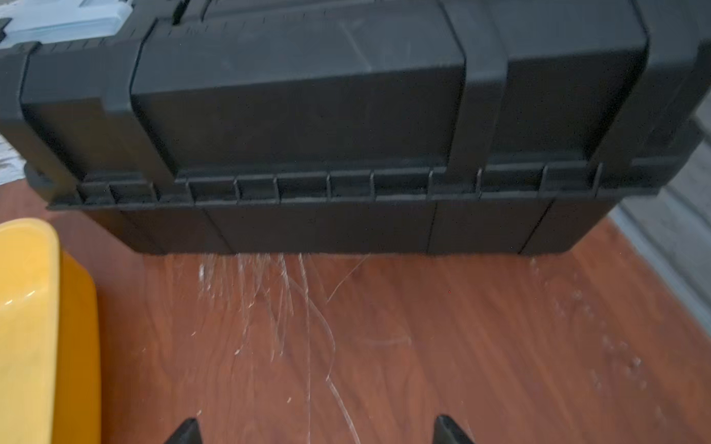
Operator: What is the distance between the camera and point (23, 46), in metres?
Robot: 0.191 metres.
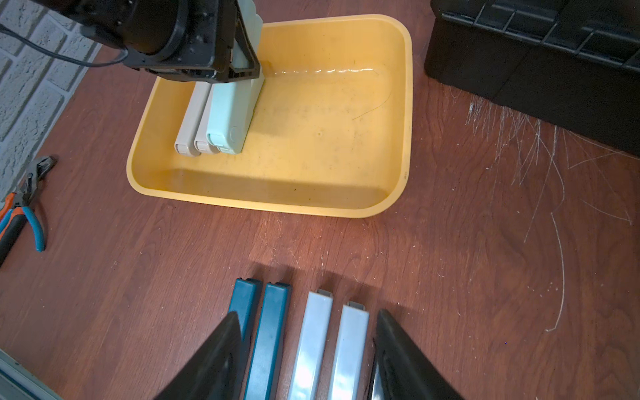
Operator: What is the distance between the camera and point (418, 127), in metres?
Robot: 0.305 metres.
